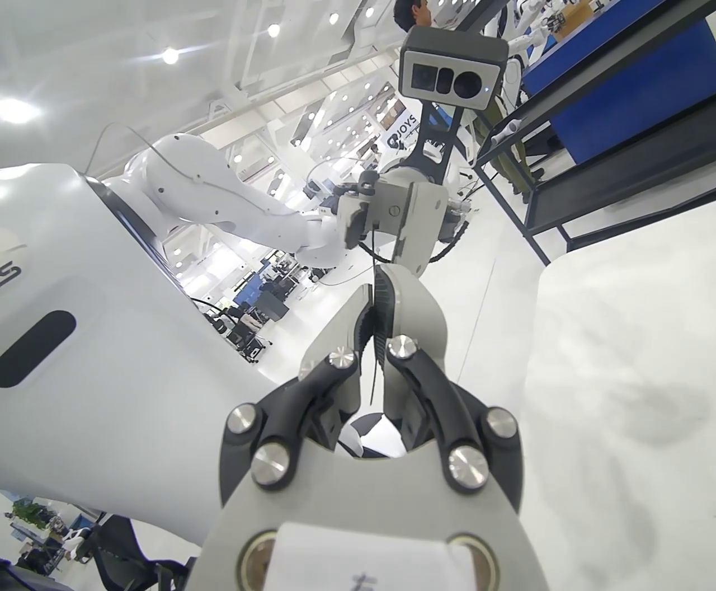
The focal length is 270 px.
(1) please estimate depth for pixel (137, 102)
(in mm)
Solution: 3044 mm
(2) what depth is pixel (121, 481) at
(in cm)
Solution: 23.1 cm
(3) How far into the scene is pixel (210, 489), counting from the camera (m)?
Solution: 0.273 m
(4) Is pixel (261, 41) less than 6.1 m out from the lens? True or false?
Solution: true
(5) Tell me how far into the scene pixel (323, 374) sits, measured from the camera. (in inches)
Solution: 3.2 in
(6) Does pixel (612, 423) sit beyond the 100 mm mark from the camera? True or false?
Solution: true
